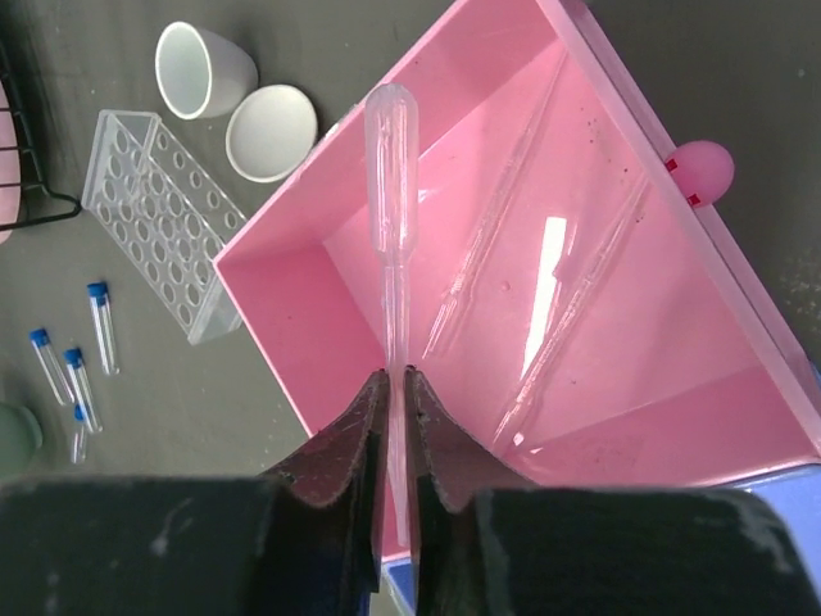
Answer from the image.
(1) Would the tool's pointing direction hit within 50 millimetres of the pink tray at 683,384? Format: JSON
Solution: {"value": false}
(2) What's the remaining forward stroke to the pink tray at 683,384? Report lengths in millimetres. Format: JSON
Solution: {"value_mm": 23}
